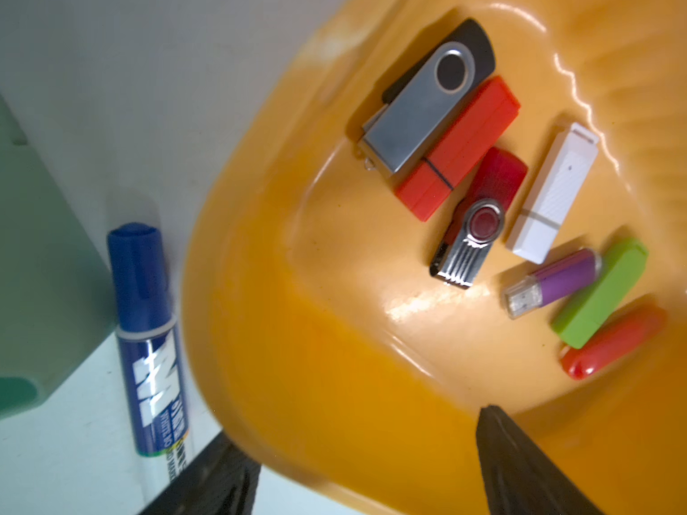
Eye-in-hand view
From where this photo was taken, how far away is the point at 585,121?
Approx. 4.2 in

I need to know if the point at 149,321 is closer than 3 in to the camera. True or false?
False

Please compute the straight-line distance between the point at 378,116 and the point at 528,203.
Approx. 2.7 in

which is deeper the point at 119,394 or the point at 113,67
The point at 119,394

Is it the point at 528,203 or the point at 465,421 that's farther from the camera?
The point at 465,421

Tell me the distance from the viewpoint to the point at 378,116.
Approx. 3.9 in

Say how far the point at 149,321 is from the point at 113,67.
Approx. 3.0 in

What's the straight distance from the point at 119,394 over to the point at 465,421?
Approx. 6.2 in

